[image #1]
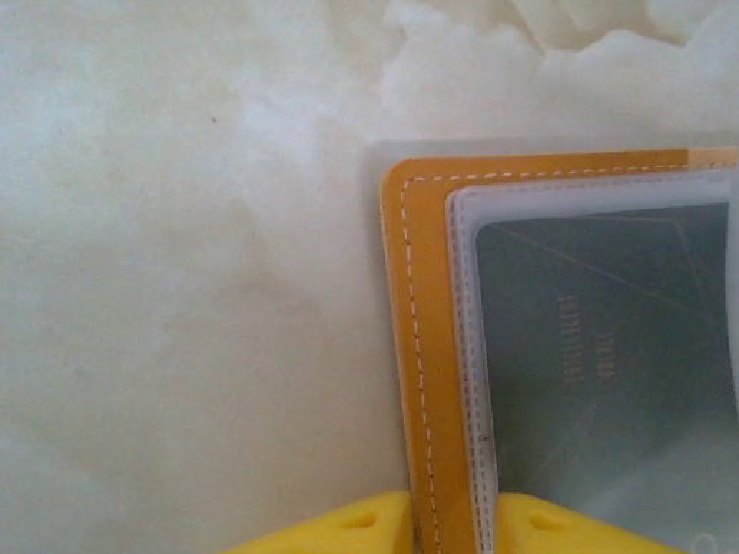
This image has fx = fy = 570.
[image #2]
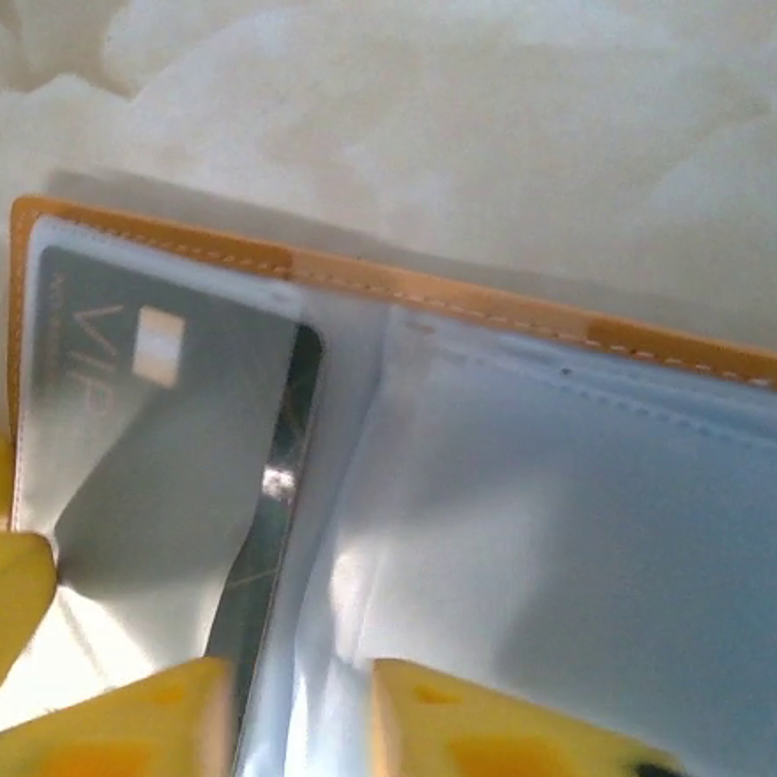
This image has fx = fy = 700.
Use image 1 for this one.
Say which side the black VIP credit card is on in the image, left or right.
right

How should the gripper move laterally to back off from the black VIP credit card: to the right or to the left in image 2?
right

